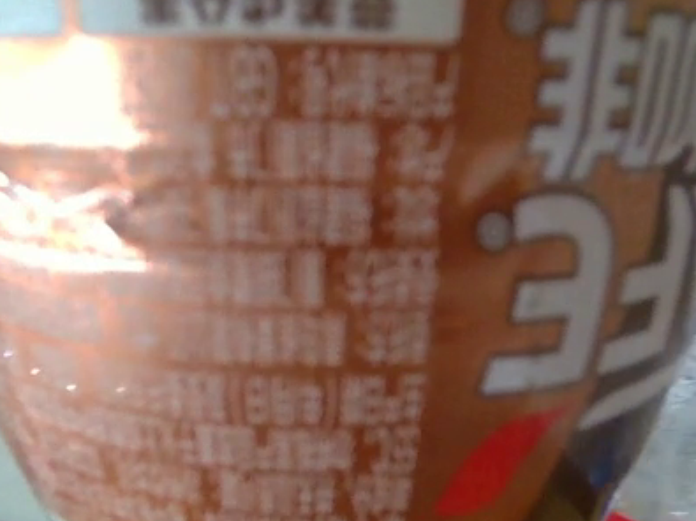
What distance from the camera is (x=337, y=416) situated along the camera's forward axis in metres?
0.047

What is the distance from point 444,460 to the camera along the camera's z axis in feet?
0.162

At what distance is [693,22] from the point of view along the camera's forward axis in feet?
0.157

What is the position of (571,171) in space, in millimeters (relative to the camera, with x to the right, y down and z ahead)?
(15, -6, 46)

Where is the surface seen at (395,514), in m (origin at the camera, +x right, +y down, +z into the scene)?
(0.003, 0.019, 0.050)

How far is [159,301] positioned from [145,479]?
15mm

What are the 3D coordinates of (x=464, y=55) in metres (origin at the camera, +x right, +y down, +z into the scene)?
(0.007, -0.012, 0.042)

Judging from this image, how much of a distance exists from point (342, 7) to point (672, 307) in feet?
0.114

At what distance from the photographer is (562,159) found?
4.6 cm

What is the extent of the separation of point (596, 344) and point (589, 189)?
12 millimetres

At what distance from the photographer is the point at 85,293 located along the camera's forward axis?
0.155ft

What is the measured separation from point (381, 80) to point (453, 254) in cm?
1.2

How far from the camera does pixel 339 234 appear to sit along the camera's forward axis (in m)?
0.044

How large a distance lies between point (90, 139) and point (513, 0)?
0.028 metres

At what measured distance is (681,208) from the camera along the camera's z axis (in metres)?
0.053

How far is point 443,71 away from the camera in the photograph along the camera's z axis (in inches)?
1.66

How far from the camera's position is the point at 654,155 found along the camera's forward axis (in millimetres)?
49
